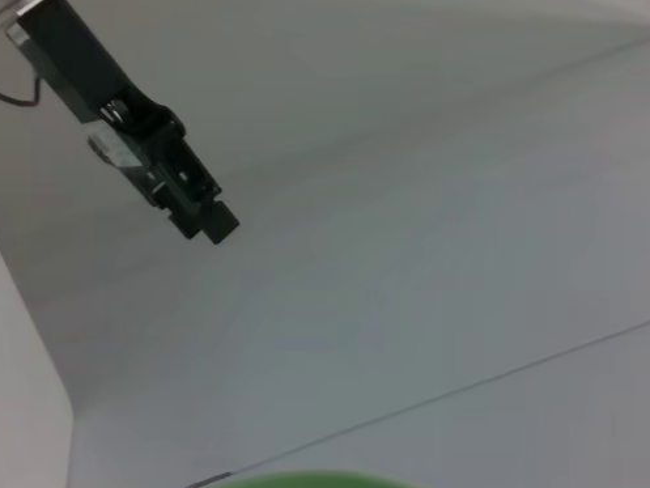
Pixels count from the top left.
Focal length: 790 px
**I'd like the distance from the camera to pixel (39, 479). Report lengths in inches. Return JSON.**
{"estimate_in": 27.5}

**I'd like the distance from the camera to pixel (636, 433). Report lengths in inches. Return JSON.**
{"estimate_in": 23.7}

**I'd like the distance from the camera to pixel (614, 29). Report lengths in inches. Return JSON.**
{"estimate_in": 53.7}

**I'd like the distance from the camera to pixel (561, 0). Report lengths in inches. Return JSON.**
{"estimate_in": 51.6}

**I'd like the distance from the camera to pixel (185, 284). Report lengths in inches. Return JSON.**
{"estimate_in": 39.3}

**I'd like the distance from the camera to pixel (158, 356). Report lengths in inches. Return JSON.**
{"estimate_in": 34.0}

